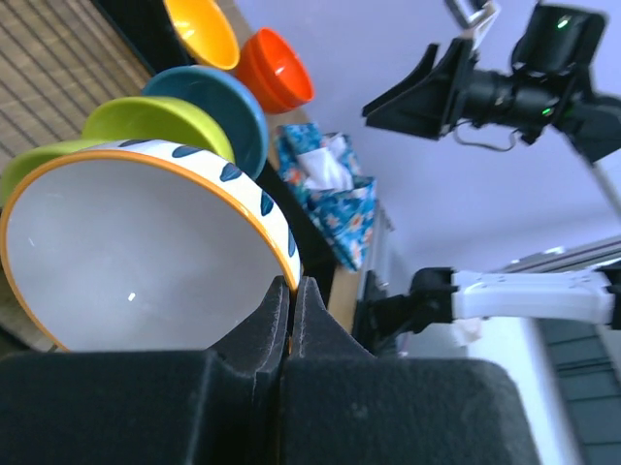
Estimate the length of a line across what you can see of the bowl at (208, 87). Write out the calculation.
Physical span ≈ 9.8 cm
Opposite edges: (168, 70), (268, 147)
Apparent span = sqrt((268 - 168)^2 + (147 - 70)^2) = 126 px
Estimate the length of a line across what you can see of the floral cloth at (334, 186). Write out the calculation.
Physical span ≈ 20.9 cm
Opposite edges: (292, 125), (370, 237)
Apparent span = sqrt((370 - 292)^2 + (237 - 125)^2) = 136 px
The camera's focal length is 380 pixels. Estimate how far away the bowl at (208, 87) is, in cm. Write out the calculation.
Distance = focal length * physical span / apparent span = 380 * 9.8 / 126 = 29.6 cm
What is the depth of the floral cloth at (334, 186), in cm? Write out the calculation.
Distance = focal length * physical span / apparent span = 380 * 20.9 / 136 = 58.4 cm
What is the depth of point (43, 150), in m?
0.191
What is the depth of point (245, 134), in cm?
33.1
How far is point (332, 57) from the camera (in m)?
0.686
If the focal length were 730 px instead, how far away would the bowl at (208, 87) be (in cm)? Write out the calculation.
Distance = focal length * physical span / apparent span = 730 * 9.8 / 126 = 56.8 cm
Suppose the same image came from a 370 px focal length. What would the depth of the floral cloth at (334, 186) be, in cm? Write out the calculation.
Distance = focal length * physical span / apparent span = 370 * 20.9 / 136 = 56.9 cm
